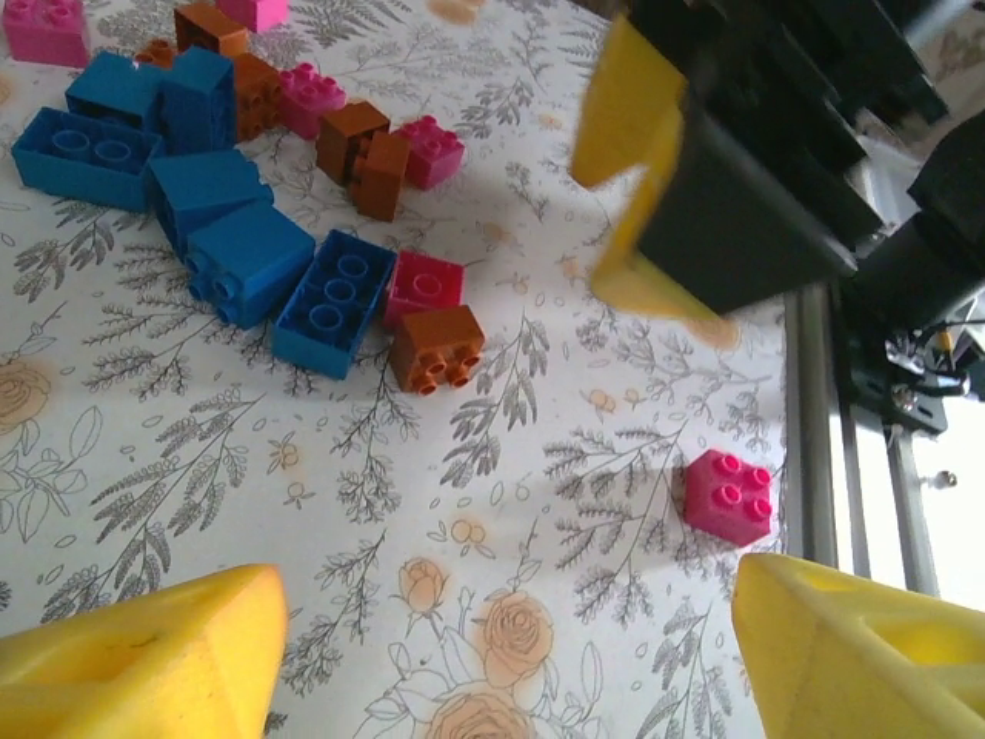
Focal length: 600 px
Which direction, right or left, would a robot push the blue lego @ [319, 330] to get it to the pink brick @ [727, 491]? right
Based on the photo, is the blue lego @ [319, 330] narrow enough to grip with fingers that open to 66mm? Answer yes or no. yes
Is the pink brick @ [727, 491] narrow enough to fit in a gripper that opens to 70mm? Answer yes or no. yes
Assuming the pink brick @ [727, 491] stays put, should the blue lego @ [319, 330] be carried down or up in the picture to reach it? down
